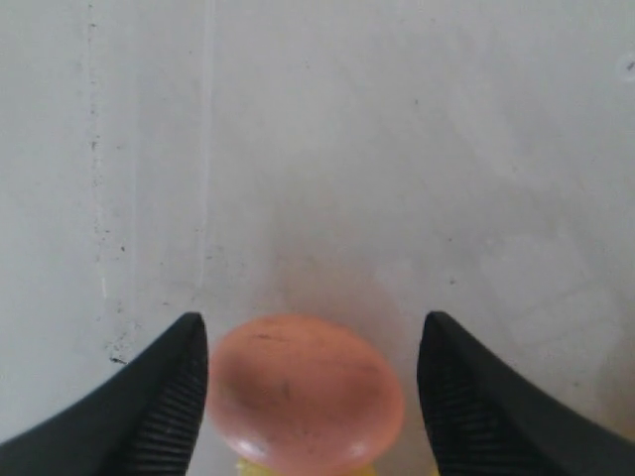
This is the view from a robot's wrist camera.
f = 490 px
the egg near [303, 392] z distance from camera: 0.123 meters
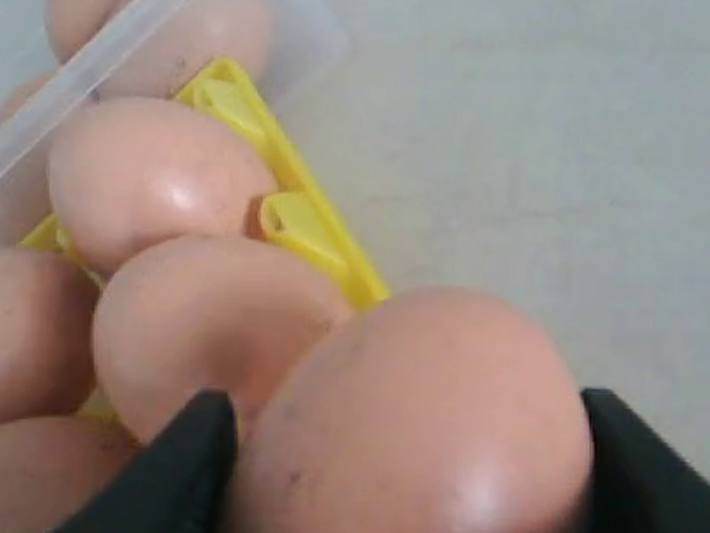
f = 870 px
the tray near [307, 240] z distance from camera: 0.173 meters
